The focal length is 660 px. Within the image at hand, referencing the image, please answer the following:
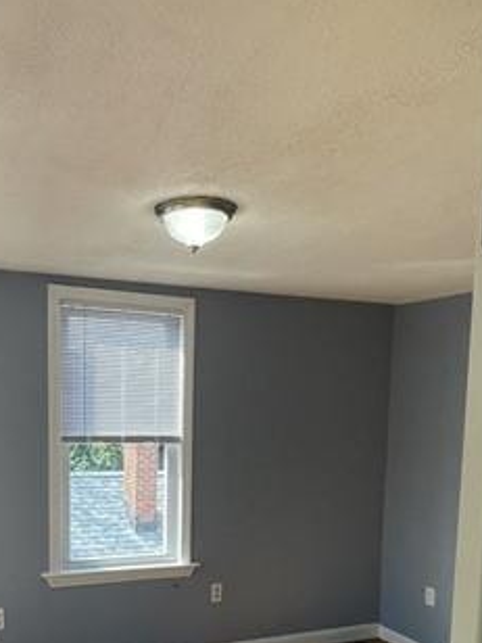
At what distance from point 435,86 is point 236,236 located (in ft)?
4.40

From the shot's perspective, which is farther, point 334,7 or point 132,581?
point 132,581

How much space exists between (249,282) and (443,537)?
205 cm

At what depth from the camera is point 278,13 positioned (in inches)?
59.3

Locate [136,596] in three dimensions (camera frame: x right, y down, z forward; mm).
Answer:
(-622, 1658, 3700)

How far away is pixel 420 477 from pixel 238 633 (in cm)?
162

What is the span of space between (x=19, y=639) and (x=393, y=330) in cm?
326

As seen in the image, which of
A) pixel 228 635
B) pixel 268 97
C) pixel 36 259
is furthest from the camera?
pixel 228 635

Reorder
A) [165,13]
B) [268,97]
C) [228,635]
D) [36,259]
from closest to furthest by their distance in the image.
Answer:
[165,13], [268,97], [36,259], [228,635]

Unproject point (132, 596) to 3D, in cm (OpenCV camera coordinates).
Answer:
(-65, 165, 369)

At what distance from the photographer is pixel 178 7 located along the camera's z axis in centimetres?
145

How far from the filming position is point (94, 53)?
62.2 inches

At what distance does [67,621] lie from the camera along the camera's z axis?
3.44m

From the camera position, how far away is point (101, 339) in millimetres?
3840

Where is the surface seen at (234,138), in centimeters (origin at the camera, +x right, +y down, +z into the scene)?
(-4, -47, 206)

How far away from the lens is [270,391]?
14.5ft

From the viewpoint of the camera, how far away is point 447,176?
2471 mm

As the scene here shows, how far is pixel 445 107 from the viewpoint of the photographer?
1.97 meters

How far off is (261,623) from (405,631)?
41.6 inches

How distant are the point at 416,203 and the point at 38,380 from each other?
2039 millimetres

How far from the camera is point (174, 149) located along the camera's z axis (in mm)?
2100

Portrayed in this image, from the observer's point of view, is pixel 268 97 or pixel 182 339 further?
pixel 182 339
